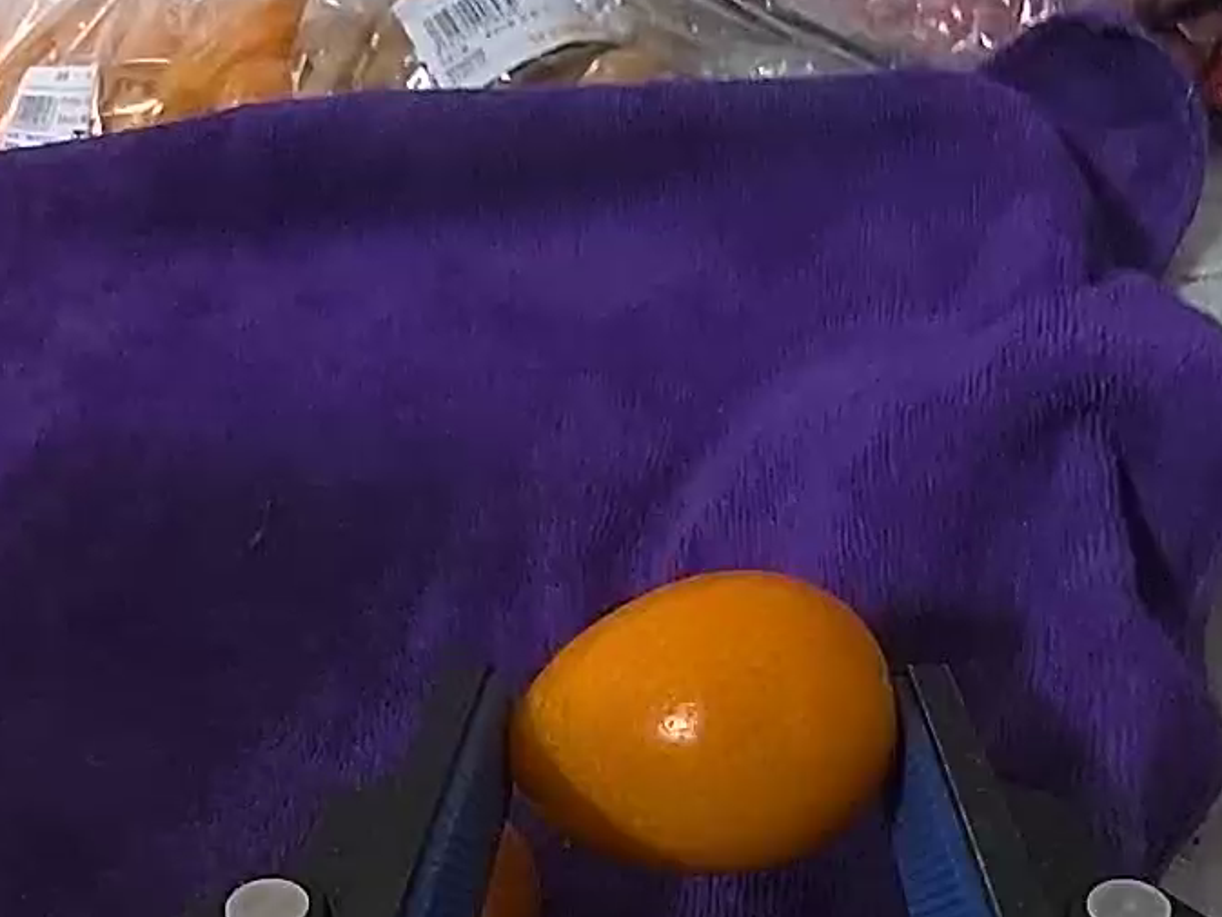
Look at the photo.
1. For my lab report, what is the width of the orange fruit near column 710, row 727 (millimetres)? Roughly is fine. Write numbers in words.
thirty-nine millimetres
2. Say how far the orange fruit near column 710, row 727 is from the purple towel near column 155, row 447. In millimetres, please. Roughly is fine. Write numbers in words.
one hundred sixty-seven millimetres
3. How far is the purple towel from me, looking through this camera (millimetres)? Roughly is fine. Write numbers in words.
two hundred nineteen millimetres
